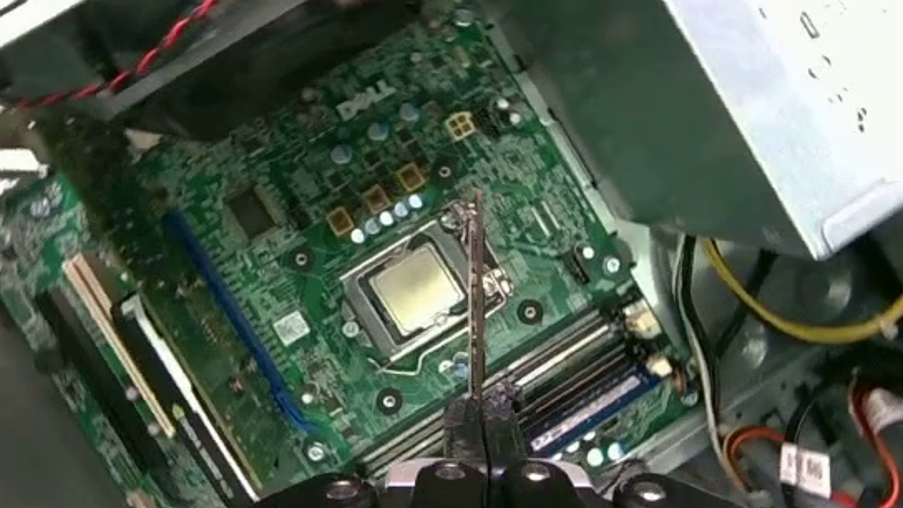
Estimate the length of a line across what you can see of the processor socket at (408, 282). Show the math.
True span ~ 4.7 cm
Endpoints: (389, 247), (440, 338)
Apparent span = sqrt((440 - 389)**2 + (338 - 247)**2) = 104 px
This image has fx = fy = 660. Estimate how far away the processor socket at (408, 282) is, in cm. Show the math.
Distance = focal length * true span / apparent span = 660 * 4.7 / 104 = 29.8 cm
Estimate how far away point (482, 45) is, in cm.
30.2
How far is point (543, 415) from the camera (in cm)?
29.1
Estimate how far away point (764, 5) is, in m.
0.163
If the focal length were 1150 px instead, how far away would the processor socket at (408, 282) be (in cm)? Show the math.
Distance = focal length * true span / apparent span = 1150 * 4.7 / 104 = 52.0 cm
